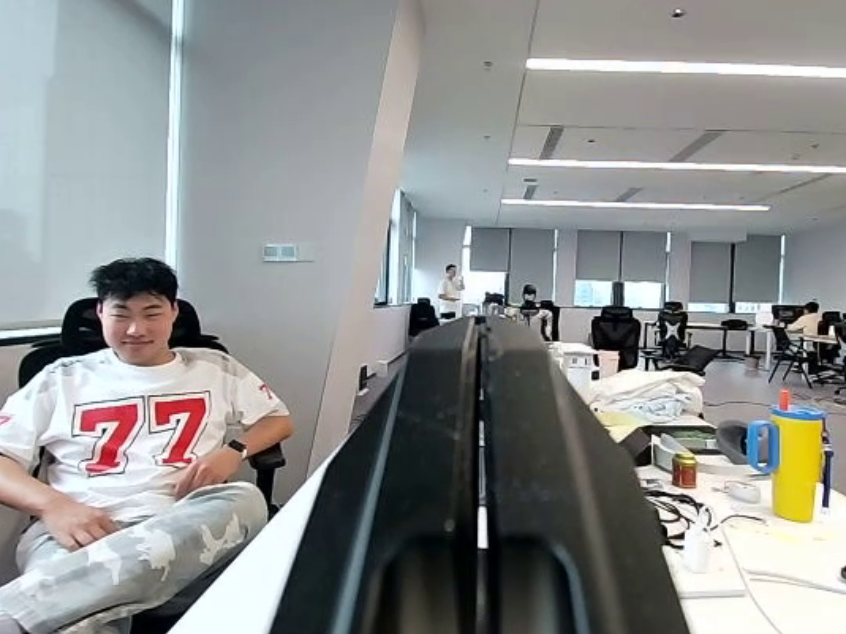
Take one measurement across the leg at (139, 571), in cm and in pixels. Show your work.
Real size ≈ 14.1 cm
Opposite edges: (119, 531), (156, 605)
Apparent size = √((156 - 119)² + (605 - 531)²) = 83 px
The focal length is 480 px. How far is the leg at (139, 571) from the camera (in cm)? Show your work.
Depth = focal length × real size / apparent size = 480 × 14.1 / 83 = 81.5 cm
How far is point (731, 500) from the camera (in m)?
0.994
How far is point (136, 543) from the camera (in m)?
0.827
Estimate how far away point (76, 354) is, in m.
1.303
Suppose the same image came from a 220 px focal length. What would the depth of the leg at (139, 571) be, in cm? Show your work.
Depth = focal length × real size / apparent size = 220 × 14.1 / 83 = 37.4 cm
